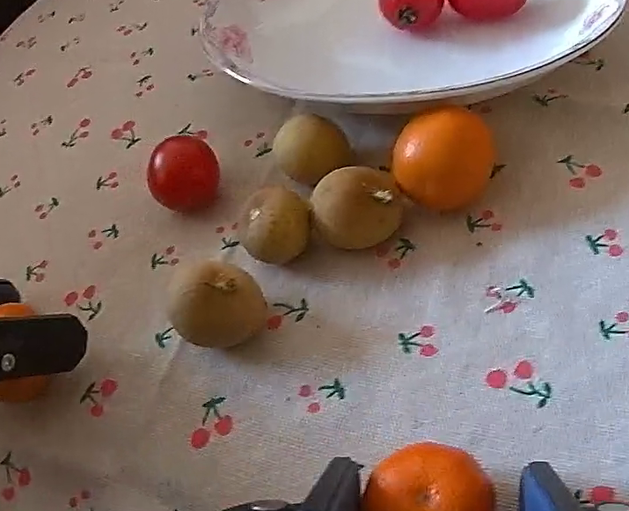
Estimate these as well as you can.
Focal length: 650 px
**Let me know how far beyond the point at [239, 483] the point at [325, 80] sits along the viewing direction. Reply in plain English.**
The point at [325, 80] is 3.4 inches farther back.

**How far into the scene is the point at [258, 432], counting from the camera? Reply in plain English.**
Estimated at 7.5 inches.

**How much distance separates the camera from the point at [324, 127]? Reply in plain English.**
It's roughly 9.1 inches from the lens.

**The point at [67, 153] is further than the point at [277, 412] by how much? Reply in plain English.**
The point at [67, 153] is 4.0 inches farther back.

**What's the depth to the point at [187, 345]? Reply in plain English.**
Roughly 8.5 inches.

